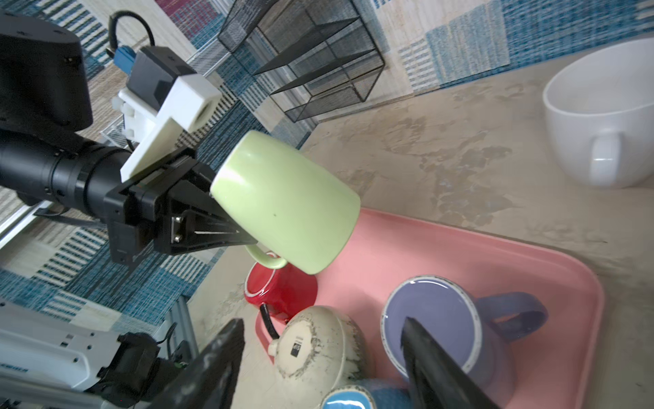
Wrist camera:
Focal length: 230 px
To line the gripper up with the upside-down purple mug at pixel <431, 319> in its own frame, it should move 3.3 inches right and 2.6 inches down.
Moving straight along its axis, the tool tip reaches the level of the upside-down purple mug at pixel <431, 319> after 2.2 inches.
